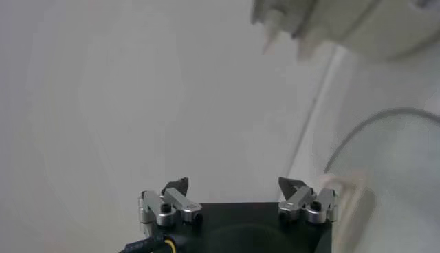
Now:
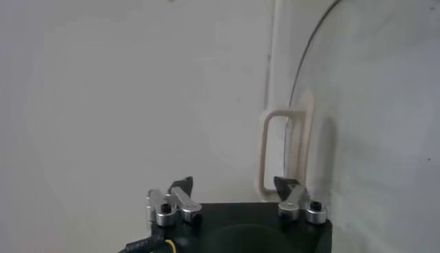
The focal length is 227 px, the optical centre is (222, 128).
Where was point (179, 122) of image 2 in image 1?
[221, 134]
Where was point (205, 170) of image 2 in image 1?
[231, 181]
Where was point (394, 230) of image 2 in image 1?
out of view
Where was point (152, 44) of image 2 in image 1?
[217, 62]
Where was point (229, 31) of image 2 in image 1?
[287, 69]
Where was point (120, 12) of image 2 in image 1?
[198, 27]
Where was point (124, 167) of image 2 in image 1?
[161, 158]
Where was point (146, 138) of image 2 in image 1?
[188, 139]
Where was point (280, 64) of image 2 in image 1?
[327, 116]
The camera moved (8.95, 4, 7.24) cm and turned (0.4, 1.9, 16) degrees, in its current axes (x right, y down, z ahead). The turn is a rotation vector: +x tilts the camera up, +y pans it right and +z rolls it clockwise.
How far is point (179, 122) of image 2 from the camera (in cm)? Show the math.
In image 1: (221, 134)
Lens distortion: small
Without the rotation = (221, 134) rotated by (-0.4, -1.9, -16) degrees = (215, 137)
Shift in x = 215 - 179 = 36 px
Pixels from centre = 215 - 222 = -7 px
Depth = (focal length · move right - pixels from centre · move ahead) / shift = (227 · 8.95 - (-7) · 7.24) / 36 = (2031.65 - (-50.68)) / 36 = 2082.33 / 36 = 57.8 cm
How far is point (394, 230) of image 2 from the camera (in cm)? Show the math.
In image 1: out of view, so can't triangulate
Estimated depth ≈ 13.3 cm
